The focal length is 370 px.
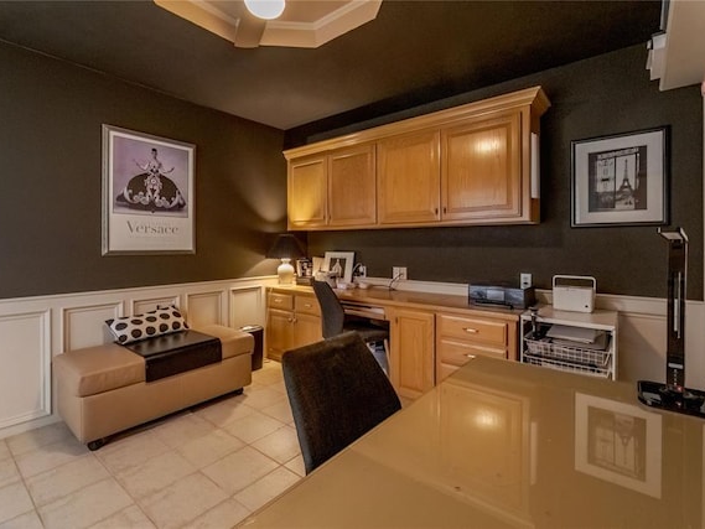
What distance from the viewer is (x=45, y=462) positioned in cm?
215

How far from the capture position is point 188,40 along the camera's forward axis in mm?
2362

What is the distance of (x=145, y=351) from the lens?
2.58m

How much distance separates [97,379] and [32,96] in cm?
201

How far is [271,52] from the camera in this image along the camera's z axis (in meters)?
2.52

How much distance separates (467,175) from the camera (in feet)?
9.25

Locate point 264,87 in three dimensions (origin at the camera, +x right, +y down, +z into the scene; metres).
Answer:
(-0.74, -1.49, 3.08)

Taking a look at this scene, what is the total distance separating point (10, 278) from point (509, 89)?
3.87 metres

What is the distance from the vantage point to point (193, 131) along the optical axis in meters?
3.43

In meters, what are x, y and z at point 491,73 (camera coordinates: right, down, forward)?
(1.05, -1.45, 2.83)

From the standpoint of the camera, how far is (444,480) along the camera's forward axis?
0.74m

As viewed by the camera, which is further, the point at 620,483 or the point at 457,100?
the point at 457,100

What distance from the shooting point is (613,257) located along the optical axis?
2.55 m

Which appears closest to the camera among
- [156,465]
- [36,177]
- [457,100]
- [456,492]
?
[456,492]

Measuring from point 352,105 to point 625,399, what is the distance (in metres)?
3.13

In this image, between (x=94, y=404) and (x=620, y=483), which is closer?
(x=620, y=483)

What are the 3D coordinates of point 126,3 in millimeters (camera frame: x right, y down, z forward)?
(-1247, -1443, 1999)

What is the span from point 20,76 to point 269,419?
2950 mm

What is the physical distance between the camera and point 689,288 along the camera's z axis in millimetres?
2301

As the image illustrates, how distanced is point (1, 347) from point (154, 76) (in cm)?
223

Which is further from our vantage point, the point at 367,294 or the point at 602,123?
the point at 367,294

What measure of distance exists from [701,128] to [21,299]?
4476 millimetres

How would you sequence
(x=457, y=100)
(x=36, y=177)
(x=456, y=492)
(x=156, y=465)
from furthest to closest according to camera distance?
1. (x=457, y=100)
2. (x=36, y=177)
3. (x=156, y=465)
4. (x=456, y=492)
